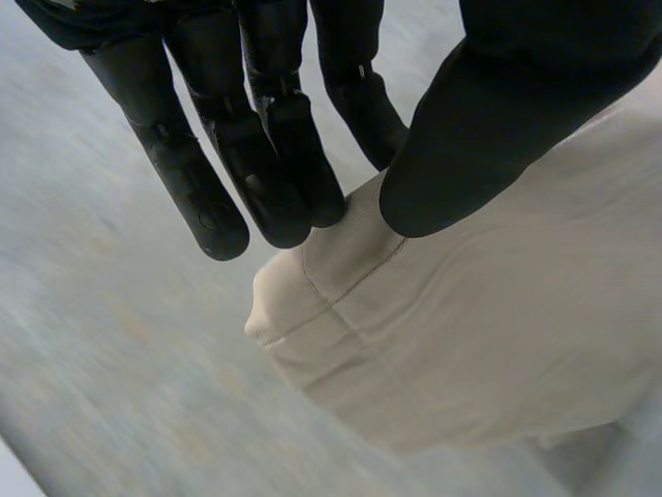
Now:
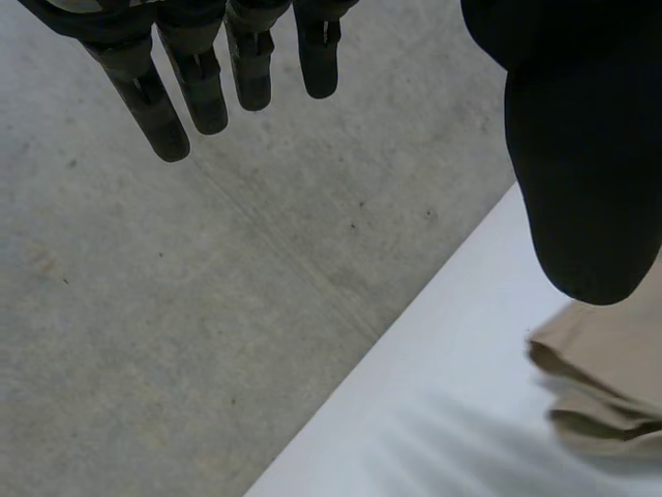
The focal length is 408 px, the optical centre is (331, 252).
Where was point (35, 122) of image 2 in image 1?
[254, 230]
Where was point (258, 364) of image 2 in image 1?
[491, 464]
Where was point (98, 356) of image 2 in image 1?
[327, 456]
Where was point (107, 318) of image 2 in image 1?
[331, 415]
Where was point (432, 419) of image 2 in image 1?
out of view
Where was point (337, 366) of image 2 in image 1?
[588, 466]
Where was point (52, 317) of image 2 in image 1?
[282, 415]
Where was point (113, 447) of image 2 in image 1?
out of view
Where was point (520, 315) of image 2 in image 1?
out of view
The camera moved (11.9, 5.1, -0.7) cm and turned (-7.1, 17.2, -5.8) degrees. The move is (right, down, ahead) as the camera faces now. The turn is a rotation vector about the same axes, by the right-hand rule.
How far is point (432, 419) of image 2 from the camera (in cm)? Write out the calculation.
Match in image 1: out of view, so can't triangulate
Depth by eye ≈ 40.6 cm
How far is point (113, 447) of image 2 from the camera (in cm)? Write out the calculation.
Match in image 1: out of view, so can't triangulate
Depth by eye ≈ 51.9 cm
